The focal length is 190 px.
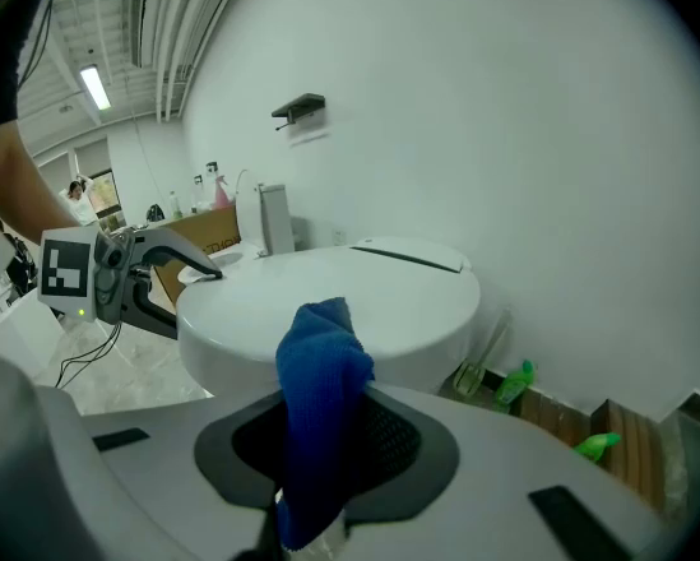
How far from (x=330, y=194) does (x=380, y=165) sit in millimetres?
296

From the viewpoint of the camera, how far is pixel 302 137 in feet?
2.701

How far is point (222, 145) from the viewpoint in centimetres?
148.2

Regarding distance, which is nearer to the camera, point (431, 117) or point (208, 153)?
point (431, 117)

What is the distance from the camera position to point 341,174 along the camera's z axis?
78.0 centimetres

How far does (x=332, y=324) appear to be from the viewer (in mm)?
98

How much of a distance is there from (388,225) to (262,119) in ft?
3.621

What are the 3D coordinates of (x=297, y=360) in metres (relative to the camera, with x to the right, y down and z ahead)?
(-0.022, 0.035, 0.078)

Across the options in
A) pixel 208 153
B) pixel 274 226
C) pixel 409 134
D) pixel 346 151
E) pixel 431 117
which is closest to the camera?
pixel 431 117

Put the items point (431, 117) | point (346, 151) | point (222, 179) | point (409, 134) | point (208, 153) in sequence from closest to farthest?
point (431, 117) < point (409, 134) < point (346, 151) < point (222, 179) < point (208, 153)

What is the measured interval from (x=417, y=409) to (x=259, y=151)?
154.3cm

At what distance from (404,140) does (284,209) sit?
0.612 metres

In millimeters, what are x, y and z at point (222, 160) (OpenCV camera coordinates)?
(-1308, -1288, 1588)

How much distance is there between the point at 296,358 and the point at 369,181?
765 millimetres

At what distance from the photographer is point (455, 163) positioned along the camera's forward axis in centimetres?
48.8

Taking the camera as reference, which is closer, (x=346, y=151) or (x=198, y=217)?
(x=346, y=151)

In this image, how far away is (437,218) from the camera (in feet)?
1.961

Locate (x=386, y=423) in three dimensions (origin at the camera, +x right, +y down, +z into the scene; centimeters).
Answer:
(1.7, 6.0, 6.9)

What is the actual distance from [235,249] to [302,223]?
42.5 cm

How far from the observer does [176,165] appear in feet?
8.864

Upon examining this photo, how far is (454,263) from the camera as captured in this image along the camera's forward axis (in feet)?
1.561

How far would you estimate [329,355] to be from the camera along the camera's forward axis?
7.8 centimetres
